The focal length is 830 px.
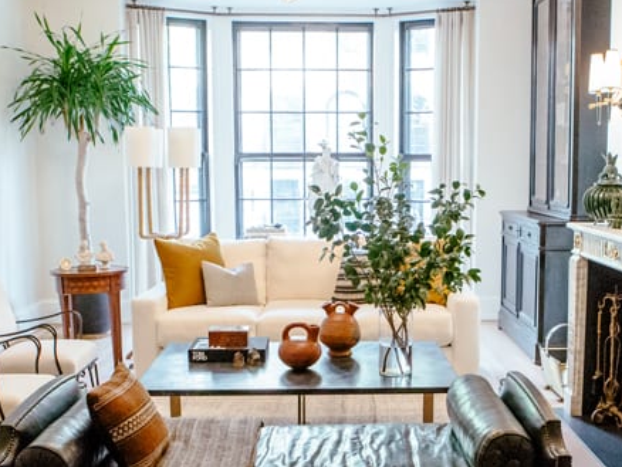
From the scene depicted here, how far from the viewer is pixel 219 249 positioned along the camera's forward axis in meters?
5.50

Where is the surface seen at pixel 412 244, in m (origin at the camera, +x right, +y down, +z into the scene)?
(0.44, 0.05, 3.56)

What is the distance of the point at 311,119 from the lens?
7.89 m

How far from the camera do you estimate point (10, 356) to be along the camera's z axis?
420cm

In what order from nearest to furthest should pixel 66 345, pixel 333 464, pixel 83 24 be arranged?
1. pixel 333 464
2. pixel 66 345
3. pixel 83 24

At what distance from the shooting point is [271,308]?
17.0 ft

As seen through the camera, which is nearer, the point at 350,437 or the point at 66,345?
the point at 350,437

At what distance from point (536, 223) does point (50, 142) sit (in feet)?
13.6

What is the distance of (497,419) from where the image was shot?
7.78 ft

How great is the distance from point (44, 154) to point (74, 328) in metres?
2.10

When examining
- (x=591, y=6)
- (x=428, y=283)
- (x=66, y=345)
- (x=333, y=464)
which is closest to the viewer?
(x=333, y=464)

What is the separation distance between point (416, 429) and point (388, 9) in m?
5.51

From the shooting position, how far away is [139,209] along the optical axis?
6762mm

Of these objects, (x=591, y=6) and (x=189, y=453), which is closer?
(x=189, y=453)

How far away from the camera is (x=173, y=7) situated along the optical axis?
24.8 ft

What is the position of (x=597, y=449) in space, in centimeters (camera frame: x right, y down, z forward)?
(142, 107, 398)

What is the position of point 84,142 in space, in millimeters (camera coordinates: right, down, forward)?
(-1773, -706, 6610)

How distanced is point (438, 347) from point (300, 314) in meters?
1.02

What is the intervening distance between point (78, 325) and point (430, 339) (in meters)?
2.48

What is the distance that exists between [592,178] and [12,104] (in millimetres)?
4468

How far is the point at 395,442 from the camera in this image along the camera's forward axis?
2.76 meters

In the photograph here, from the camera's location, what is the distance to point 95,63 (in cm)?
669

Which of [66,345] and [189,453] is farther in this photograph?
[66,345]
